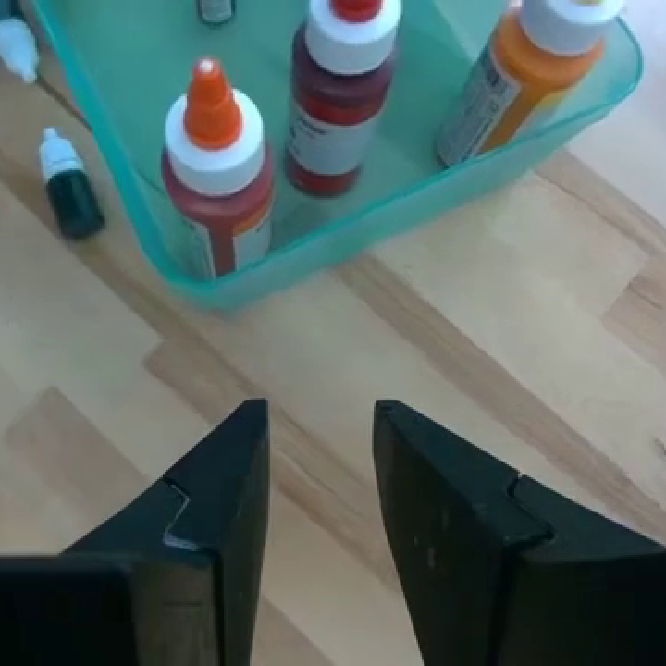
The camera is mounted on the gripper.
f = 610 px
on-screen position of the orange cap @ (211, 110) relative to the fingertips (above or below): above
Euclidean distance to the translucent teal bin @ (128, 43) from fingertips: 241mm
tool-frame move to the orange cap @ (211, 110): left: 27mm, up: 54mm, forward: 65mm
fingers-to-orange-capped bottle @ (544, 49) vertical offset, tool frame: up: 73mm
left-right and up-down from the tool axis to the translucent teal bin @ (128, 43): left: 80mm, up: 83mm
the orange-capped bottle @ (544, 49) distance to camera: 190mm
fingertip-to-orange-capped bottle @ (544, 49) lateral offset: right: 75mm
